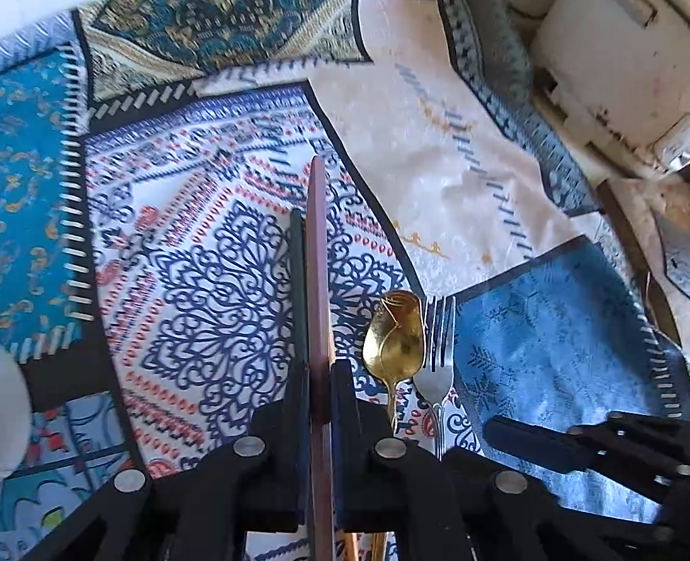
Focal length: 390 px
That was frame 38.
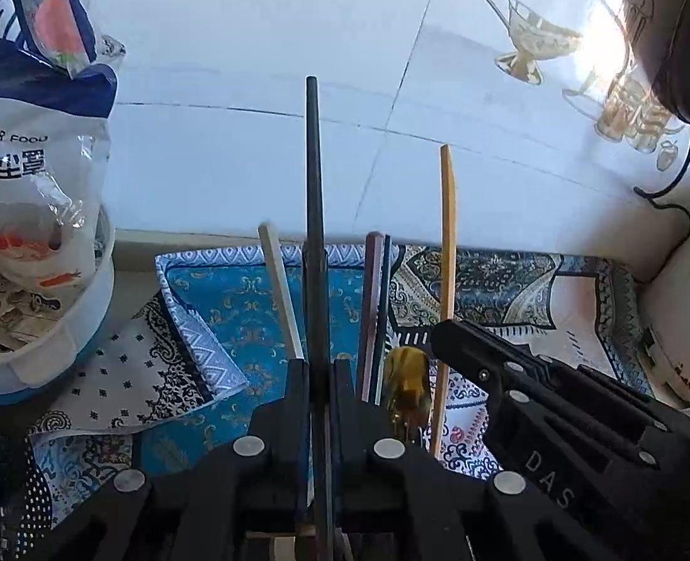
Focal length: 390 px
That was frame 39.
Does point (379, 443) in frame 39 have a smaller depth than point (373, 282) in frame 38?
Yes.
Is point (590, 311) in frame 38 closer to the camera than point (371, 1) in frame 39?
No.
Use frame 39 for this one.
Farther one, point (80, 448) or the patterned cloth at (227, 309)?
The patterned cloth at (227, 309).
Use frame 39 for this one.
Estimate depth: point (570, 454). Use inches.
~3.2 inches.
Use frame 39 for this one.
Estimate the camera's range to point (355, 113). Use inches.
~11.2 inches.
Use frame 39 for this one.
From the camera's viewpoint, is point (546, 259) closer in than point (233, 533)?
No.
